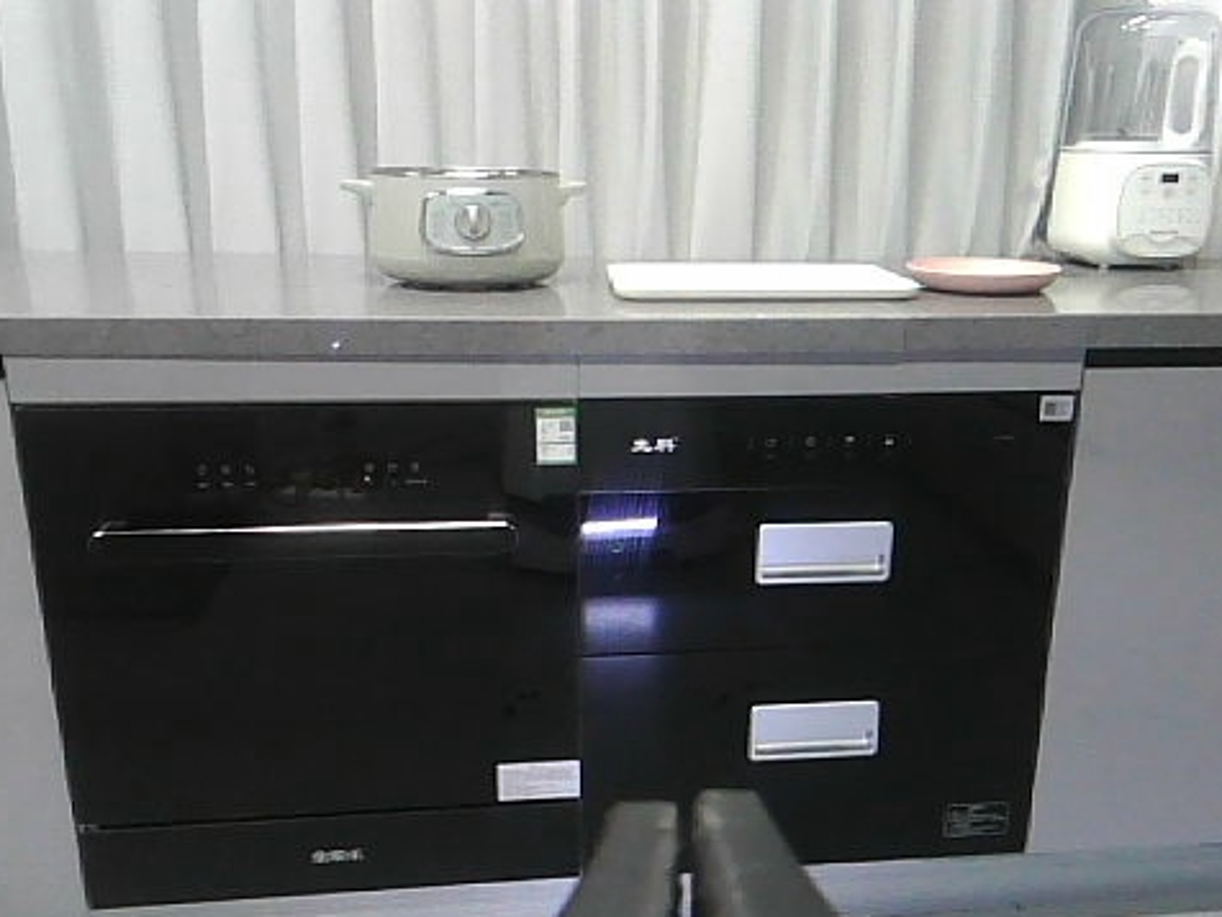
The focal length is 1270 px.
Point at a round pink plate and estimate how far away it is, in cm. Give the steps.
Position in the image: (984, 276)
Endpoints: (910, 276), (1056, 276)
Size in the image = 1056 - 910 = 146 px
Physical size ~ 17.9 cm
Distance = focal length * physical size / size in the image = 1270 * 17.9 / 146 = 155.7 cm
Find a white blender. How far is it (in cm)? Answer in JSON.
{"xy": [1133, 142], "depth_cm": 187.5}
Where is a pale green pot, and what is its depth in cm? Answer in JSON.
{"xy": [465, 222], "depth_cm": 149.9}
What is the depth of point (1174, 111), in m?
1.864
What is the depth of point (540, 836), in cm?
159.1
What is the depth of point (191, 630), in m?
1.435
